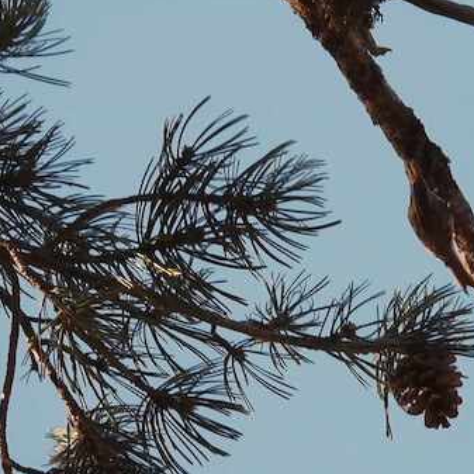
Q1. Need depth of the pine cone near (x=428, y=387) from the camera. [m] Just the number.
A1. 1.56

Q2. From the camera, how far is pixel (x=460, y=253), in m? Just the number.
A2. 1.59

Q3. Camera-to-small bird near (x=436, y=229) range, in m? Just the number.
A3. 1.52

